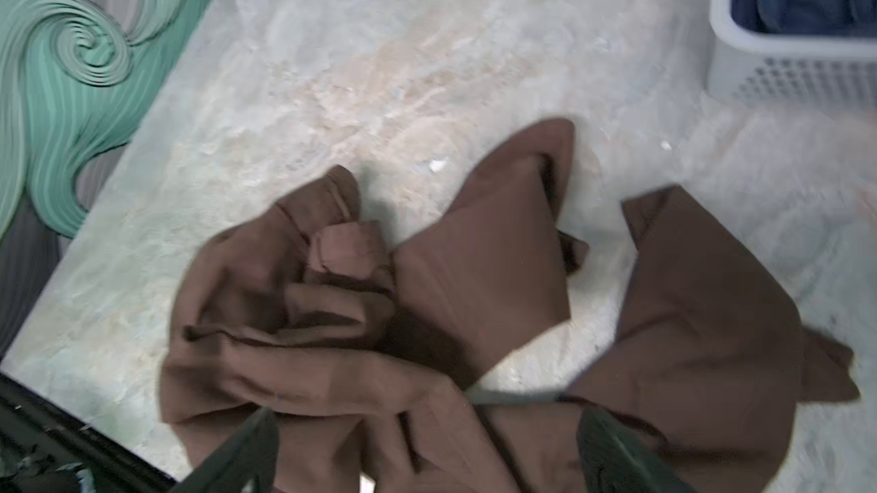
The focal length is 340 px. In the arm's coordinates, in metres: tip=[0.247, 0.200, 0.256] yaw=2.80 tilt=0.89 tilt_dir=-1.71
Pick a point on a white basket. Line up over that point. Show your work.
White basket: at (790, 63)
Going straight down, the gripper lands at: (488, 395)
Error right in the image ~ 0.267 m
Error up in the image ~ 0.233 m
Image right, in the arm's axes = (cos(yaw), sin(yaw)) = (cos(2.80), sin(2.80)) = (-0.942, 0.335)
Image up, in the arm's axes = (-sin(yaw), cos(yaw)) = (-0.335, -0.942)
Move = error right * image right + error up * image up = 0.267 * (-0.942, 0.335) + 0.233 * (-0.335, -0.942) = (-0.330, -0.130) m
New position = tip + move = (0.247, 0.200) + (-0.330, -0.130) = (-0.083, 0.070) m
Length of the move = sqrt((-0.330)**2 + (-0.130)**2) = 0.355 m
Already lined up (within 0.02 m)? 0.355 >= 0.02, so no
